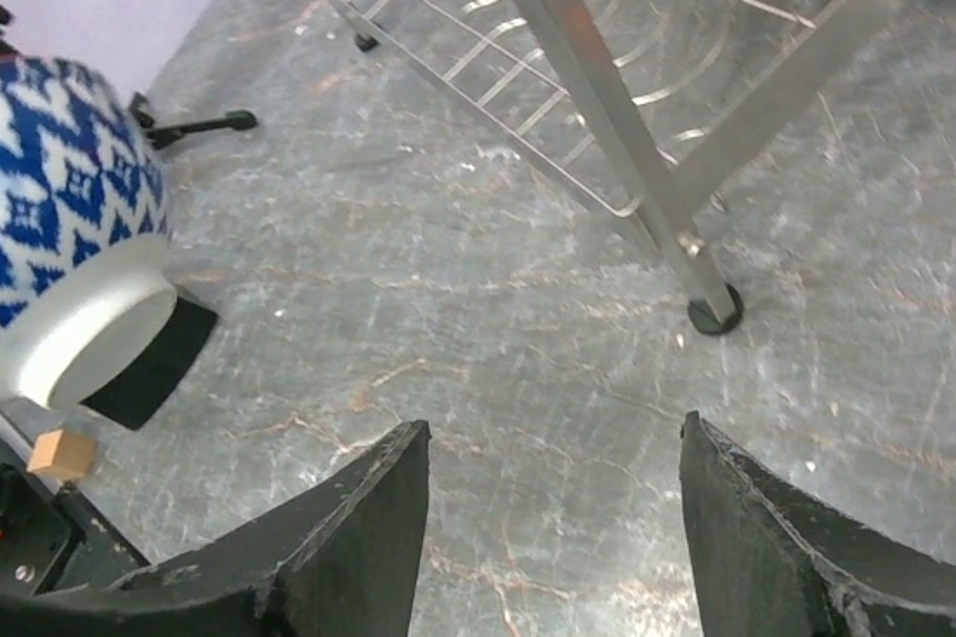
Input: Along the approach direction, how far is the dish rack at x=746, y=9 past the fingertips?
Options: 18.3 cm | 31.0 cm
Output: 31.0 cm
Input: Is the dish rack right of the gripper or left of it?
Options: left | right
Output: right
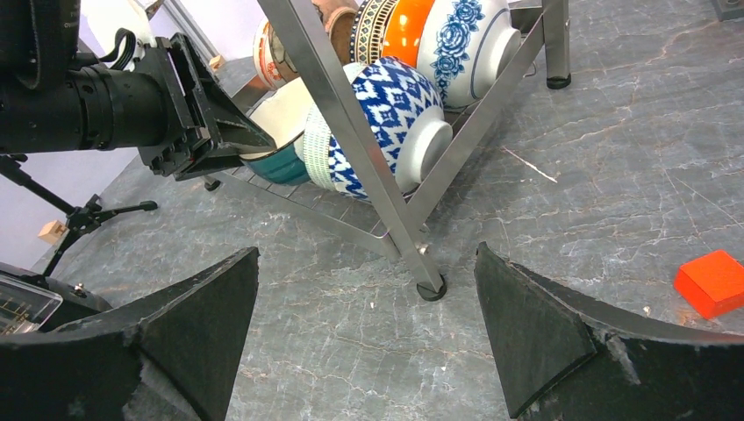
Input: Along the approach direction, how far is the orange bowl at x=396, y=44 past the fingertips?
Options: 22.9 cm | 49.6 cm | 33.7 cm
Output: 22.9 cm
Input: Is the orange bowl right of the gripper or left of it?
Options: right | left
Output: right
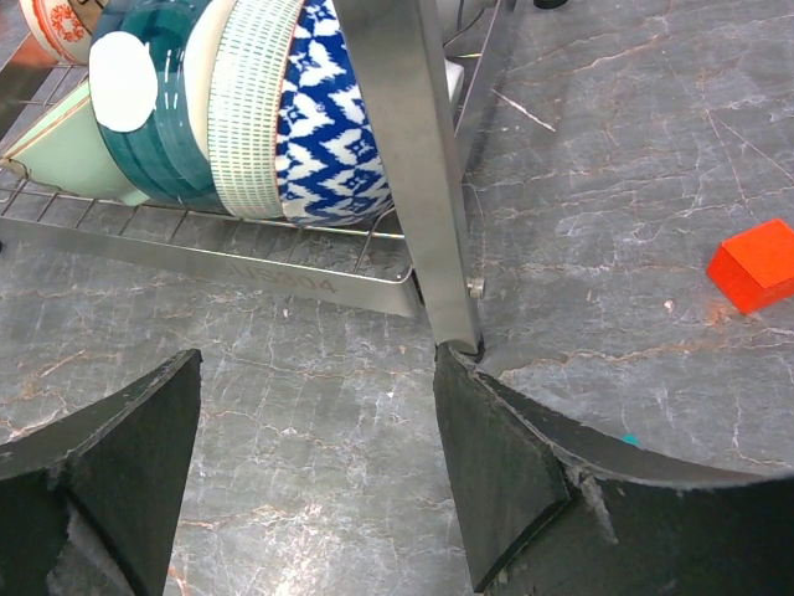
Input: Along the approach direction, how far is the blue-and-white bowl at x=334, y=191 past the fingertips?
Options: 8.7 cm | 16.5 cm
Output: 8.7 cm
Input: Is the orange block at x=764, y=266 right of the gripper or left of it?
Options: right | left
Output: right
